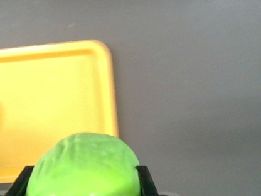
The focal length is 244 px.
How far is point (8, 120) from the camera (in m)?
0.497
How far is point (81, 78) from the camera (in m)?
0.479
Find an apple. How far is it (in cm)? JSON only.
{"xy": [81, 187], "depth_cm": 11.2}
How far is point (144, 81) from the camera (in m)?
0.477
